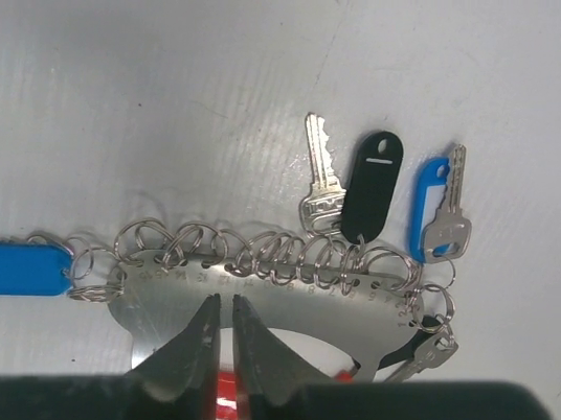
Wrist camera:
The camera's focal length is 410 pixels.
To keep the blue-tagged key near (8, 269) from colliding with the black-tagged key near (378, 162), which sideways direction in the image should it not be moved, left or right?
Right
If a zoomed-in crop is centered on the blue-tagged key near (8, 269) and I want it on the black-tagged key near (378, 162) instead, which way do I slide the crop, right or left?
Right
